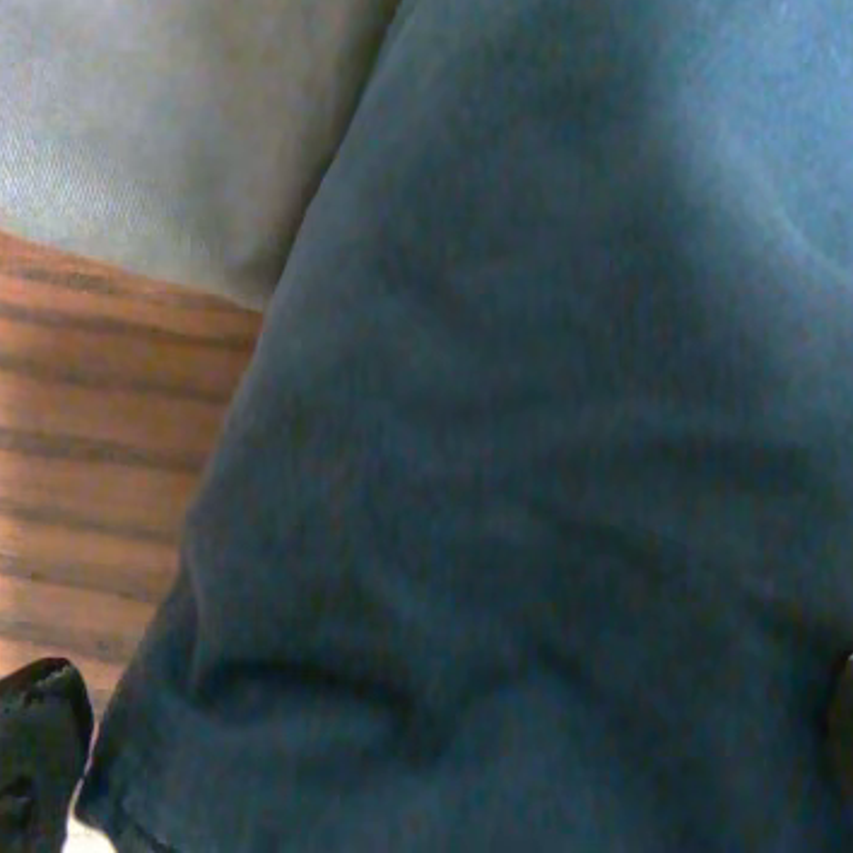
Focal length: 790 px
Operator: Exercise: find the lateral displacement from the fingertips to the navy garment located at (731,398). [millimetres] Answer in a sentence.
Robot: The lateral shift required before the jaws line up with the navy garment located at (731,398) is 37 millimeters to the right.
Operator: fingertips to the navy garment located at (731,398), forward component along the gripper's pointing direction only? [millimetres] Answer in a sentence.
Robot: The forward offset of the navy garment located at (731,398) from the gripper's fingertips along the gripper's pointing direction is 24 millimeters.
